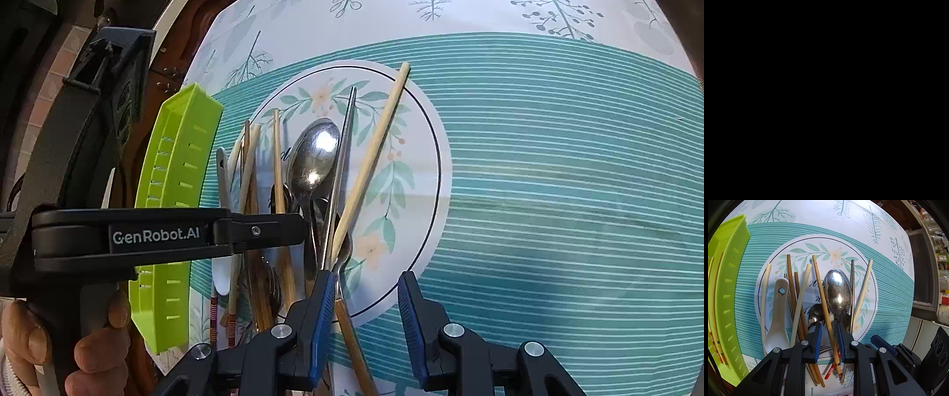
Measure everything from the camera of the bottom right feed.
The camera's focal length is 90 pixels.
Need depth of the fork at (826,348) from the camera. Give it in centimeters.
13.5
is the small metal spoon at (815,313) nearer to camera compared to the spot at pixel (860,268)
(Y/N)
Y
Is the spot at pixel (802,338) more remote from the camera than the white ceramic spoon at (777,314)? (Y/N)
Y
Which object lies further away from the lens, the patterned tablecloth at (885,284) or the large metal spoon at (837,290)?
patterned tablecloth
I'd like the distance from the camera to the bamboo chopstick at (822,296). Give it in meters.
0.112
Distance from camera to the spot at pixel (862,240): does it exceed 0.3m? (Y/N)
N
